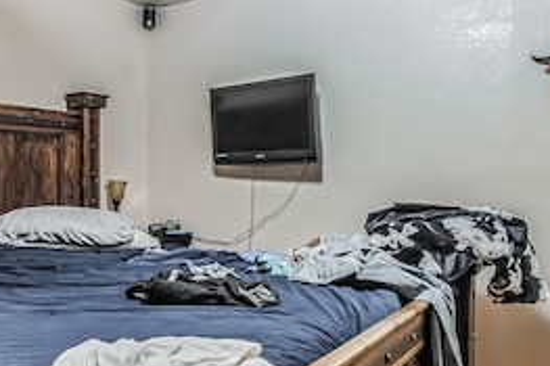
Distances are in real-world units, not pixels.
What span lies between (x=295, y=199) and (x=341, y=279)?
63.3 inches

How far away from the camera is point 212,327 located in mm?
1339

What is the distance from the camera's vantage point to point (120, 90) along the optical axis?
12.8ft

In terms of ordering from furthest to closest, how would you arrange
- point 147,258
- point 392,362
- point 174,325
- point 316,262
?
1. point 147,258
2. point 316,262
3. point 392,362
4. point 174,325

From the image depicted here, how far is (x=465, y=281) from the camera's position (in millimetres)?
2268

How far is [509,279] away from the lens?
7.31 feet

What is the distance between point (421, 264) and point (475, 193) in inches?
38.7

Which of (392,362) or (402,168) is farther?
(402,168)

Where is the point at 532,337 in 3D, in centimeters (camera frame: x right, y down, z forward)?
(113, 69, 286)

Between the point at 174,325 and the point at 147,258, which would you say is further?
the point at 147,258

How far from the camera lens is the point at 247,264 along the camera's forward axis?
2253 mm

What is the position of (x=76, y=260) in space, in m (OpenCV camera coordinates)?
(-0.82, 0.32, 2.36)

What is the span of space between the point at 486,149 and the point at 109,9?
2.45 m

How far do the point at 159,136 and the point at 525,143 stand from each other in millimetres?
2277

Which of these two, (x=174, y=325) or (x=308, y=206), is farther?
(x=308, y=206)

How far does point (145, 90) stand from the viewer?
4116 mm

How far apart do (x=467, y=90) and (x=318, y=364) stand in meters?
2.12

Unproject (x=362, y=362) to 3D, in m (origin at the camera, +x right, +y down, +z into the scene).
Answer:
(0.19, 0.40, 1.39)

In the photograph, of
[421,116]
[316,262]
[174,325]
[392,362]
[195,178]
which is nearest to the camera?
[174,325]

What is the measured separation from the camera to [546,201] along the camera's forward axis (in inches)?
111

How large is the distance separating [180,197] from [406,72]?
166cm

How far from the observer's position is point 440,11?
305 cm

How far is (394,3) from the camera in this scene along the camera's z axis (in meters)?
3.18
